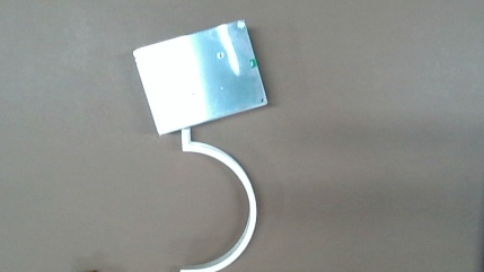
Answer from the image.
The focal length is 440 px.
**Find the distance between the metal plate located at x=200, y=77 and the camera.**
495mm.

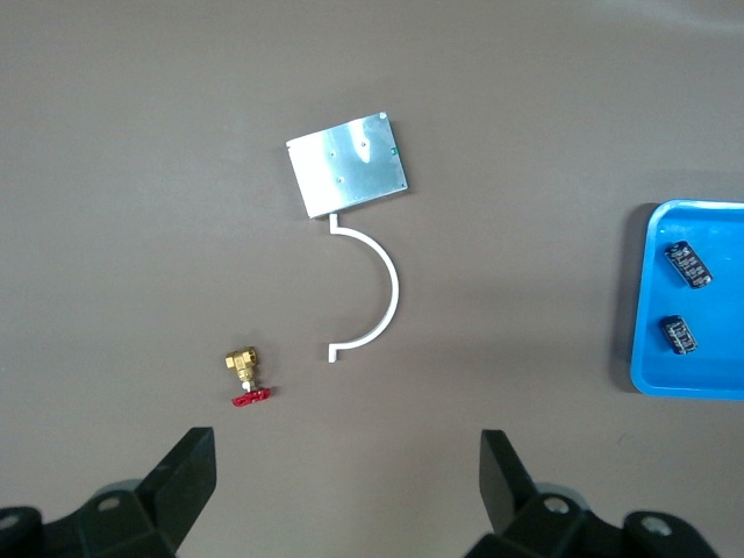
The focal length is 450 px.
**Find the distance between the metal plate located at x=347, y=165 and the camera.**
563mm.

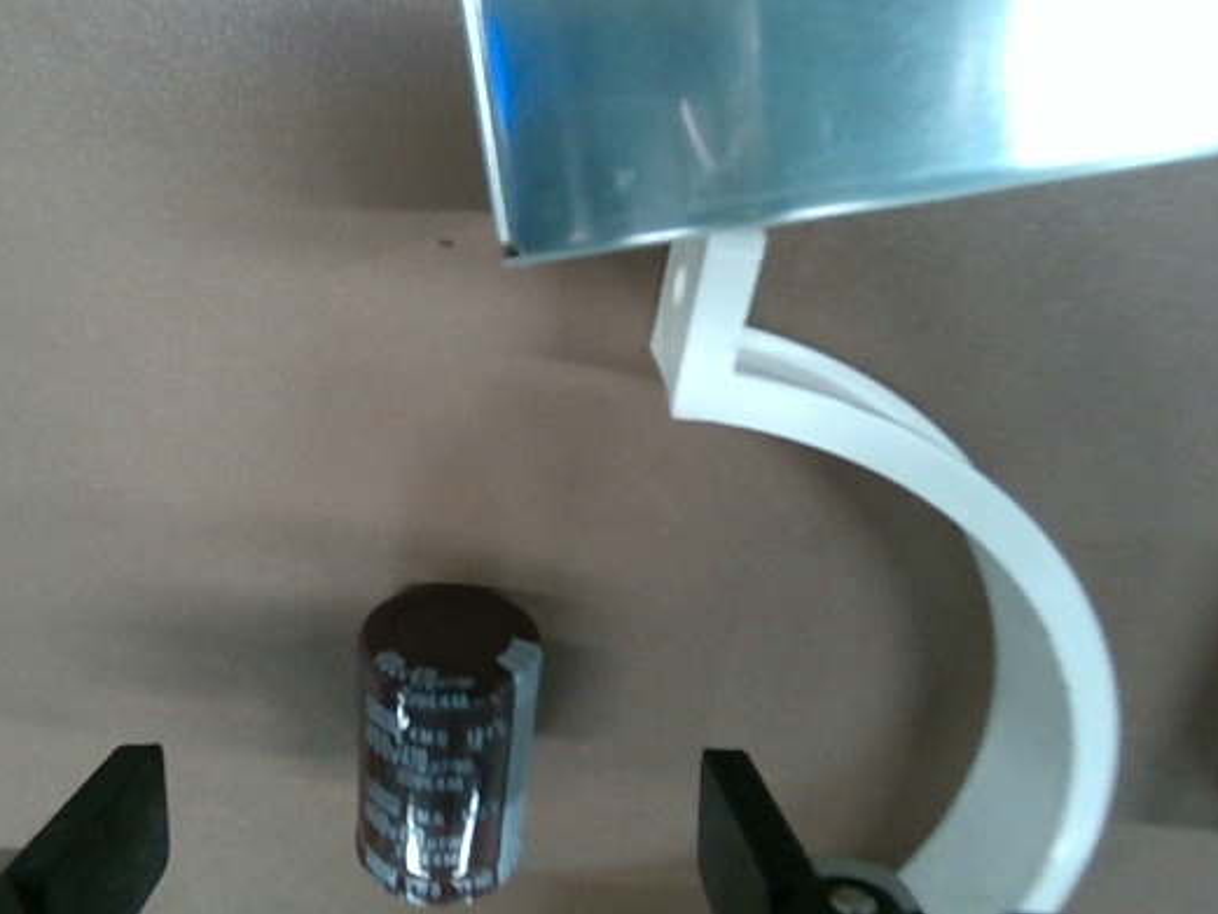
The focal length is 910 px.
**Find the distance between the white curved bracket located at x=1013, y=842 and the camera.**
162mm.

